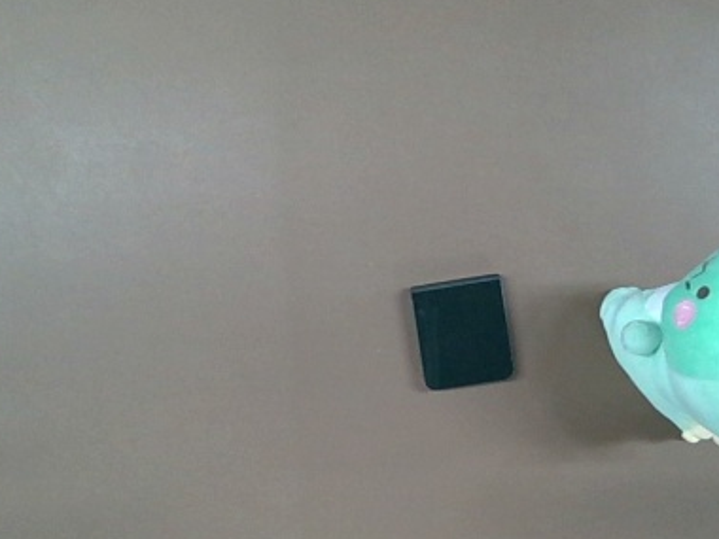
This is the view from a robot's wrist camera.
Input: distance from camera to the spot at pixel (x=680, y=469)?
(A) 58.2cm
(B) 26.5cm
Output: A
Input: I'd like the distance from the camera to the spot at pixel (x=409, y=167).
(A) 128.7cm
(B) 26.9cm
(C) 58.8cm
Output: C
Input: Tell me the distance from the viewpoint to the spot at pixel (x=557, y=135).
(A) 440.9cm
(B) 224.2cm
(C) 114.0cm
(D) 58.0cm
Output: D
